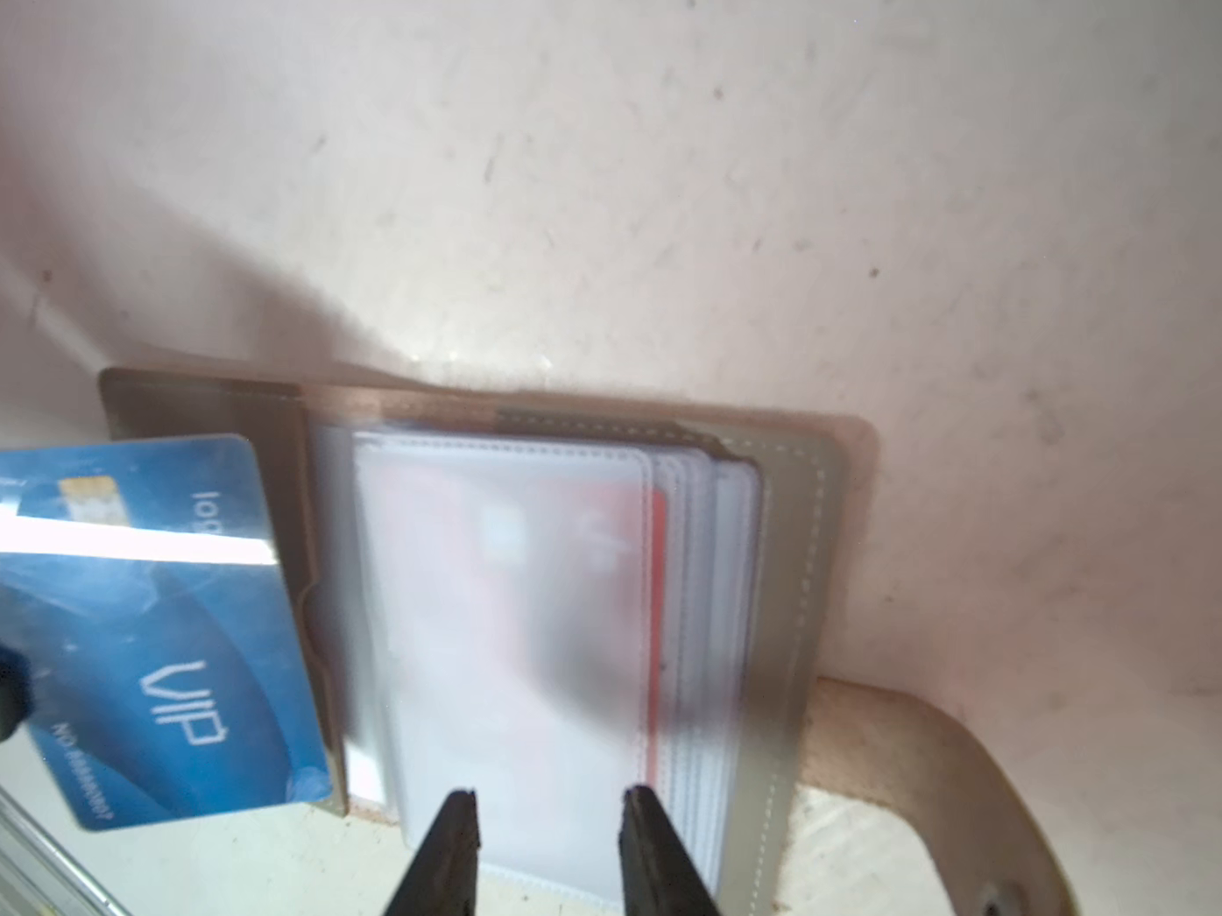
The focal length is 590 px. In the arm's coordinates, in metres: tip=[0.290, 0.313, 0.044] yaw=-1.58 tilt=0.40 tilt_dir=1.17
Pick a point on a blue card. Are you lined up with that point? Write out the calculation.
Blue card: pixel (106, 558)
Spot straight below the gripper: (584, 737)
Gap right in the picture: about -0.081 m
Gap up in the picture: about 0.033 m
Picture right, in the arm's axes = (cos(yaw), sin(yaw)) = (cos(-1.58), sin(-1.58)) = (-0.009, -1.000)
Picture up, in the arm's axes = (-sin(yaw), cos(yaw)) = (1.000, -0.009)
Move = gap right * picture right + gap up * picture up = -0.081 * (-0.009, -1.000) + 0.033 * (1.000, -0.009) = (0.034, 0.081) m
Goal = tip + move = (0.290, 0.313) + (0.034, 0.081) = (0.324, 0.394) m
Distance to move = sqrt(0.034^2 + 0.081^2) = 0.088 m
Lined up (within 0.02 m)? 0.088 >= 0.02, so no
